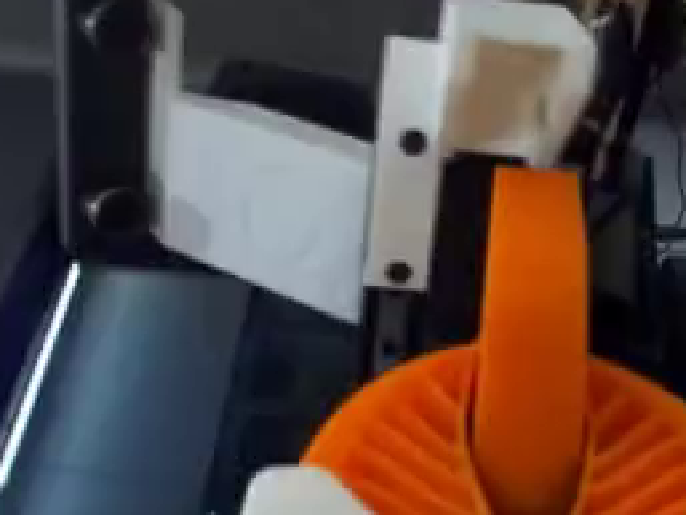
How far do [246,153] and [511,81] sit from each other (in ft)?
0.379

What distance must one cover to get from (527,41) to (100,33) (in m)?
0.162

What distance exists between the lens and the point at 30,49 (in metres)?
3.372

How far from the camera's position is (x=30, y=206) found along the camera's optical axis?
321.1 cm

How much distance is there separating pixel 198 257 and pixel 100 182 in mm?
42

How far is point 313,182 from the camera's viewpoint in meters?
0.324

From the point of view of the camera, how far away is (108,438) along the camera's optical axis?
3625 millimetres

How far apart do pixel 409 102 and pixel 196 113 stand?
0.093m

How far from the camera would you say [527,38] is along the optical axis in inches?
9.47

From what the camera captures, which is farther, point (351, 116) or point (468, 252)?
point (351, 116)

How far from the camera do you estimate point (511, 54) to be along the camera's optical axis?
243 mm

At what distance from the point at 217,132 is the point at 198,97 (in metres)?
0.019

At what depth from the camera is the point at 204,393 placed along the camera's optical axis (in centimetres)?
368.6

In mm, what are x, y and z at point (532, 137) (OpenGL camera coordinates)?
(50, 32, -255)

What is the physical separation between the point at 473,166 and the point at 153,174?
134 mm

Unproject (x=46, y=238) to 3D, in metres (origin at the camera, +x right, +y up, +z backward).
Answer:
(-0.906, 0.052, -3.247)

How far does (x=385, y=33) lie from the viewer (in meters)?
3.255

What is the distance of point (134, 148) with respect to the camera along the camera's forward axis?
0.359m

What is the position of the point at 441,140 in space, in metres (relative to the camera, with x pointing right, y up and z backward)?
(0.028, 0.032, -0.270)
